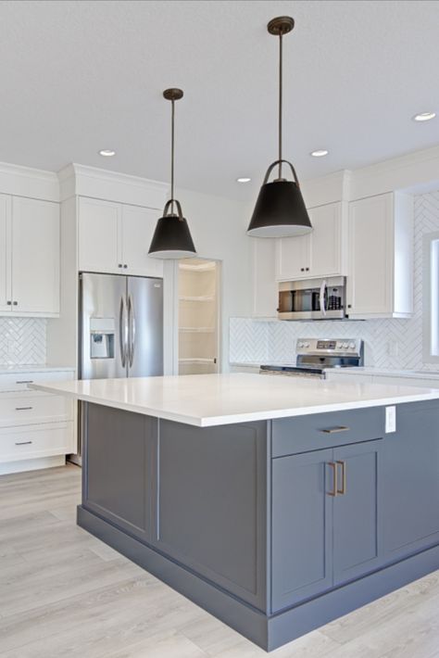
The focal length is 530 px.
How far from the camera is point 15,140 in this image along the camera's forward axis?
4039 millimetres

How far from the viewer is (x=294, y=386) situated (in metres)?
2.94

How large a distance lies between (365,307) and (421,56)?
2.36 m

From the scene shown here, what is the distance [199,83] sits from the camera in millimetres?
3127

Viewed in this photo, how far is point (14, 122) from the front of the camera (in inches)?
146

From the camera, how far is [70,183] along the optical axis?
4781mm

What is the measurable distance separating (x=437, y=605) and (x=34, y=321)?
414 cm

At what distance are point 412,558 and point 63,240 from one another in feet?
12.8

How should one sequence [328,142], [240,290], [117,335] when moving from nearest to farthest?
1. [328,142]
2. [117,335]
3. [240,290]

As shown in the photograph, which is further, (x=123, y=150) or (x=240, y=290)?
(x=240, y=290)

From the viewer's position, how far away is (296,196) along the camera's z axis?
252 cm

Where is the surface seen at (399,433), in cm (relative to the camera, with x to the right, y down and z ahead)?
(87, 51, 257)

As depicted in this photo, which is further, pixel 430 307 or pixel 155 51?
pixel 430 307

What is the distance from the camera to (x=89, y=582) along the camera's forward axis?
8.30 feet

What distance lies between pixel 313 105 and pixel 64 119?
5.52 feet

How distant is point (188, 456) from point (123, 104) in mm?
2283

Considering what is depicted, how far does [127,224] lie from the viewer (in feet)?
16.5

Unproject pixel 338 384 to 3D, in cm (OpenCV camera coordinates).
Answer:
(69, 32, 309)

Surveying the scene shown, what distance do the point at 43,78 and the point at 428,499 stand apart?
3.13m

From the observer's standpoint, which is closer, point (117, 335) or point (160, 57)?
point (160, 57)

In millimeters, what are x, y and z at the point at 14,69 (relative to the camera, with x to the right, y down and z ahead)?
(-1142, -1446, 2953)

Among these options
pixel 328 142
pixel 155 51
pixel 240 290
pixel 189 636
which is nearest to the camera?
pixel 189 636

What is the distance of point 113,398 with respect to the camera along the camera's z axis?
2367 mm
